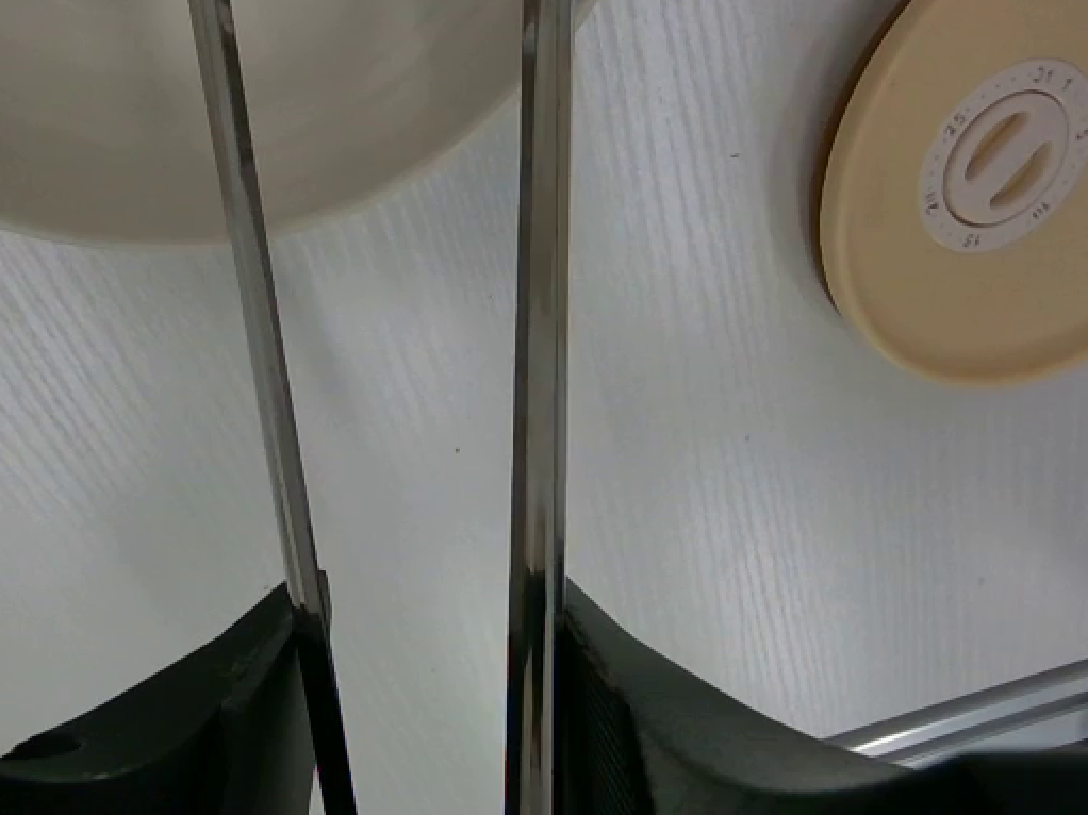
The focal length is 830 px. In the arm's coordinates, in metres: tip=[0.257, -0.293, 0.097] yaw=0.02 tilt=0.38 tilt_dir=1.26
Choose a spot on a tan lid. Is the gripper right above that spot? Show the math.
Tan lid: at (957, 186)
Spot straight below the gripper: (388, 402)
Gap right in the image ≈ 0.136 m
Gap up in the image ≈ 0.055 m
Image right, in the arm's axes = (cos(yaw), sin(yaw)) = (cos(0.02), sin(0.02)) = (1.000, 0.020)
Image up, in the arm's axes = (-sin(yaw), cos(yaw)) = (-0.020, 1.000)
Move = gap right × image right + gap up × image up = 0.136 × (1.000, 0.020) + 0.055 × (-0.020, 1.000) = (0.135, 0.058) m
Target = tip + move = (0.257, -0.293) + (0.135, 0.058) = (0.392, -0.235) m
Distance to move = √(0.135² + 0.058²) = 0.147 m
Lined up (within 0.02 m)? 0.147 ≥ 0.02, so no
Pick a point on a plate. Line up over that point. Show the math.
Plate: at (35, 98)
Spot straight below the gripper: (388, 402)
Gap right in the image ≈ -0.071 m
Gap up in the image ≈ 0.077 m
Image right, in the arm's axes = (cos(yaw), sin(yaw)) = (cos(0.02), sin(0.02)) = (1.000, 0.020)
Image up, in the arm's axes = (-sin(yaw), cos(yaw)) = (-0.020, 1.000)
Move = gap right × image right + gap up × image up = -0.071 × (1.000, 0.020) + 0.077 × (-0.020, 1.000) = (-0.073, 0.076) m
Target = tip + move = (0.257, -0.293) + (-0.073, 0.076) = (0.184, -0.217) m
Distance to move = √((-0.073)² + 0.076²) = 0.105 m
Lined up before the move (within 0.02 m)? 0.105 ≥ 0.02, so no
